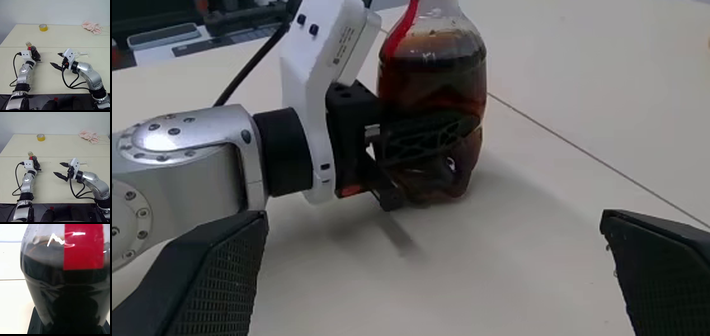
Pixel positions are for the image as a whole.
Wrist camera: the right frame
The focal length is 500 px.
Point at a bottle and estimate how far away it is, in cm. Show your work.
Position in the image: (430, 108)
Endpoints: (377, 79), (486, 79)
Apparent span = 486 − 377 = 109 px
Real span ≈ 6.9 cm
Depth = focal length × real span / apparent span = 500 × 6.9 / 109 = 31.7 cm
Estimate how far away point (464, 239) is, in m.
0.329
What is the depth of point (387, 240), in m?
0.331
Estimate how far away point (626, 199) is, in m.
0.354
